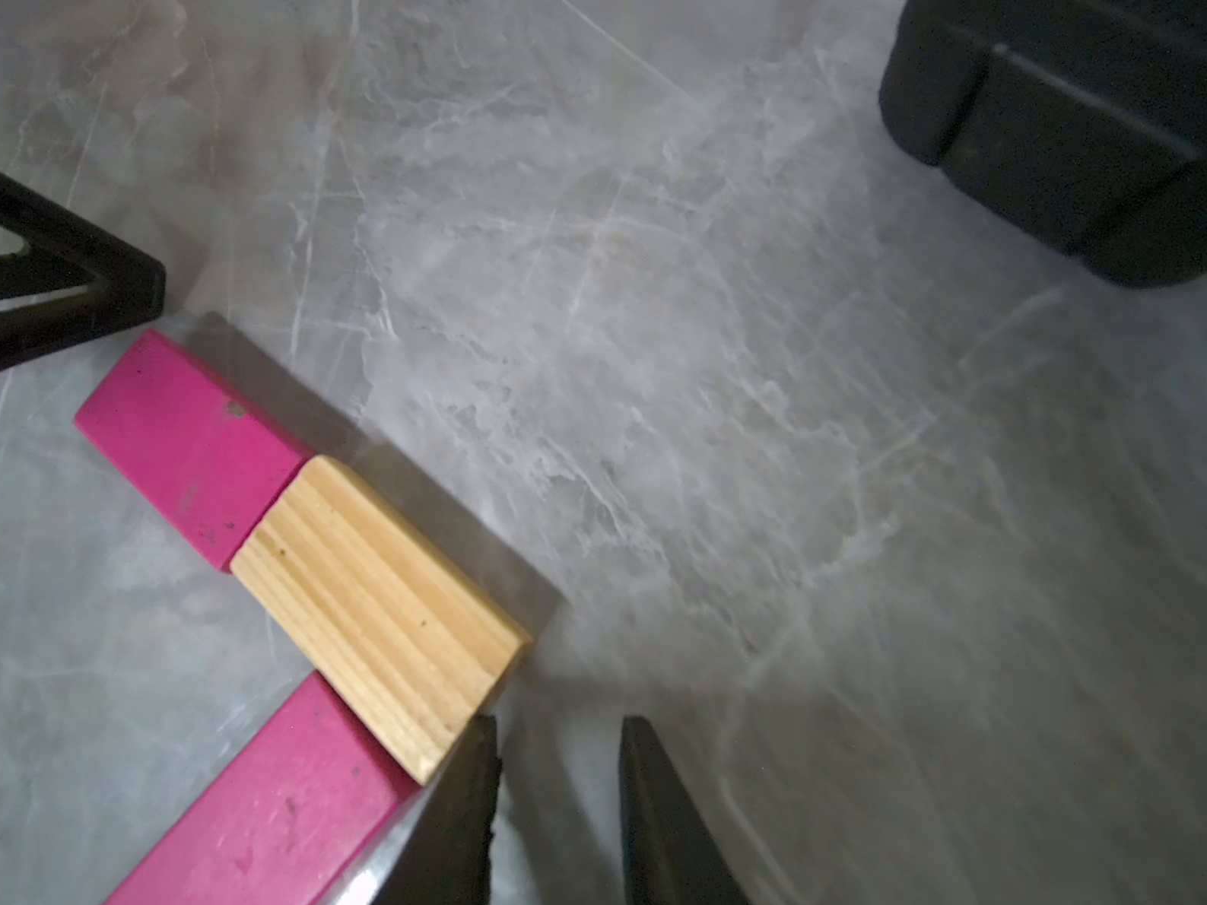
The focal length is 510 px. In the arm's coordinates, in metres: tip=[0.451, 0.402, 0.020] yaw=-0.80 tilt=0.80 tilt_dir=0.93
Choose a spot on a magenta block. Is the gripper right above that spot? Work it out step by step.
Magenta block: at (204, 454)
Spot straight below the gripper: (565, 741)
Offset right in the image ≈ -0.080 m
Offset up in the image ≈ 0.054 m
Image right, in the arm's axes = (cos(yaw), sin(yaw)) = (cos(-0.80), sin(-0.80)) = (0.697, -0.717)
Image up, in the arm's axes = (-sin(yaw), cos(yaw)) = (0.717, 0.697)
Move = offset right × image right + offset up × image up = -0.080 × (0.697, -0.717) + 0.054 × (0.717, 0.697) = (-0.017, 0.095) m
Goal = tip + move = (0.451, 0.402) + (-0.017, 0.095) = (0.434, 0.497) m
Distance to move = √((-0.017)² + 0.095²) = 0.097 m
Lined up (within 0.02 m)? 0.097 ≥ 0.02, so no
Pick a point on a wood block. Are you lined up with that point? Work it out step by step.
Wood block: at (398, 629)
Spot straight below the gripper: (565, 741)
Offset right in the image ≈ -0.030 m
Offset up in the image ≈ 0.019 m
Image right, in the arm's axes = (cos(yaw), sin(yaw)) = (cos(-0.80), sin(-0.80)) = (0.697, -0.717)
Image up, in the arm's axes = (-sin(yaw), cos(yaw)) = (0.717, 0.697)
Move = offset right × image right + offset up × image up = -0.030 × (0.697, -0.717) + 0.019 × (0.717, 0.697) = (-0.007, 0.035) m
Goal = tip + move = (0.451, 0.402) + (-0.007, 0.035) = (0.444, 0.437) m
Distance to move = √((-0.007)² + 0.035²) = 0.036 m
Lined up (within 0.02 m)? 0.036 ≥ 0.02, so no
